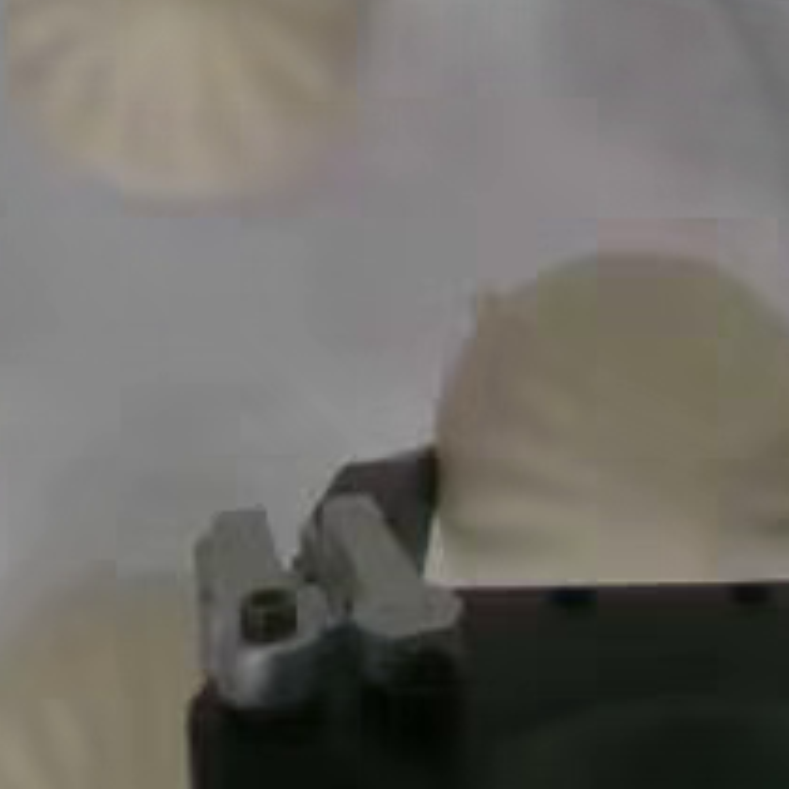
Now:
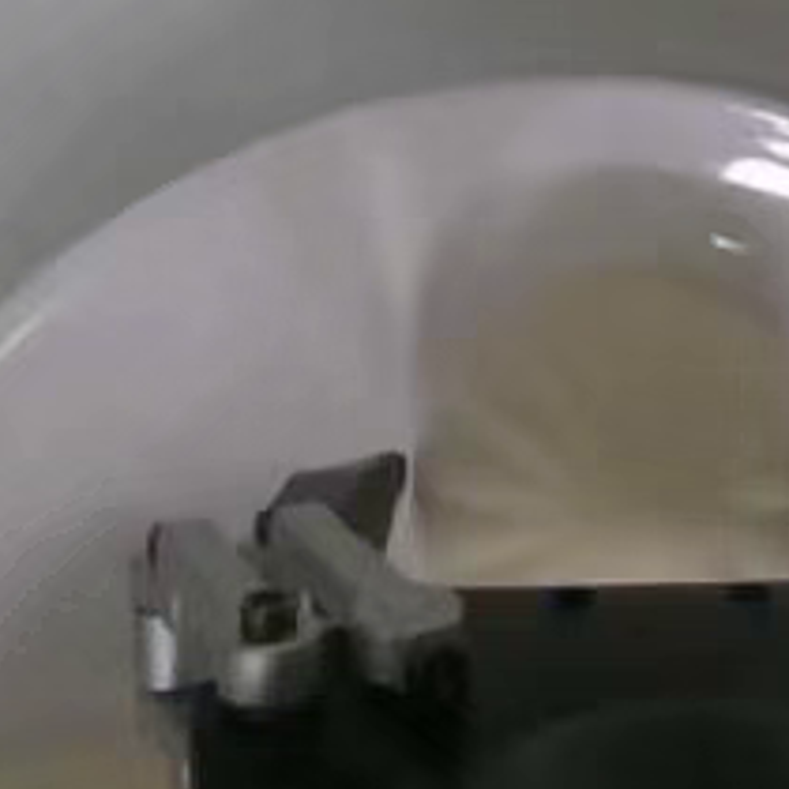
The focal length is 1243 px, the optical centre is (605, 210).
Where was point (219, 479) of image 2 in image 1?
out of view
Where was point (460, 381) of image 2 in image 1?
out of view
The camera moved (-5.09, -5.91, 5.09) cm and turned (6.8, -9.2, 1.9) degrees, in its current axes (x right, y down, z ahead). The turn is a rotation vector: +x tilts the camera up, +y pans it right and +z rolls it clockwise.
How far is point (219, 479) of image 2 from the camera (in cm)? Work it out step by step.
Match in image 1: out of view, so can't triangulate
Depth ≈ 24.0 cm
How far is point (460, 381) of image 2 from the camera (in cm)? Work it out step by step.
Match in image 1: out of view, so can't triangulate
Depth ≈ 24.3 cm
